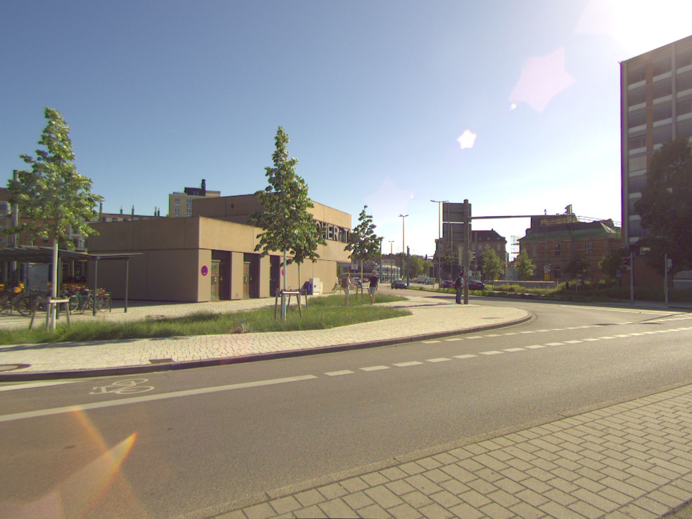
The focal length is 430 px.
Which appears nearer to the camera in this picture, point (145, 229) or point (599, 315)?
point (599, 315)

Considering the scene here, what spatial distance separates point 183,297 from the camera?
919 inches

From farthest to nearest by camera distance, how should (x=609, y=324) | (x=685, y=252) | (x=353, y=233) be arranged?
(x=685, y=252) > (x=353, y=233) > (x=609, y=324)

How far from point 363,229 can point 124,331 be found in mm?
18146

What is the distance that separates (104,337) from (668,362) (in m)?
11.6

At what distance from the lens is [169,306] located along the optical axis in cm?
1956

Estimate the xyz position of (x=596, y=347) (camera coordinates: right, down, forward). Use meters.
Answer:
(4.96, 1.68, 8.58)

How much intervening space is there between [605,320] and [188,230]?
1970 centimetres

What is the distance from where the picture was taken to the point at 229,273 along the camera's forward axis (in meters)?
25.6

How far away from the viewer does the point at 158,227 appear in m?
24.1

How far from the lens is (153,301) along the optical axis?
21.5m

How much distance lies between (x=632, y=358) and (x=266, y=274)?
24.1 m

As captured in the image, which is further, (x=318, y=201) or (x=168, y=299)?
(x=318, y=201)

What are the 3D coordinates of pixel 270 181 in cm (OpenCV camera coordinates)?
(-245, -242, 1368)

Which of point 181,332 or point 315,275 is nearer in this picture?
point 181,332

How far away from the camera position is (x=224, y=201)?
33556mm

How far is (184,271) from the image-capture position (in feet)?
76.2

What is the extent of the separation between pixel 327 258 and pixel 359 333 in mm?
28237

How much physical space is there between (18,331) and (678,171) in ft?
179

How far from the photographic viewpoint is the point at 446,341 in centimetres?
943

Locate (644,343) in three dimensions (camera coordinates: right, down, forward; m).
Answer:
(6.19, 1.68, 9.03)

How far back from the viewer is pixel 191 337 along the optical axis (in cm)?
1004

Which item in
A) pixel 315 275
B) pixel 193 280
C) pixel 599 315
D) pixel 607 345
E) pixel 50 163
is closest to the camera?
pixel 607 345
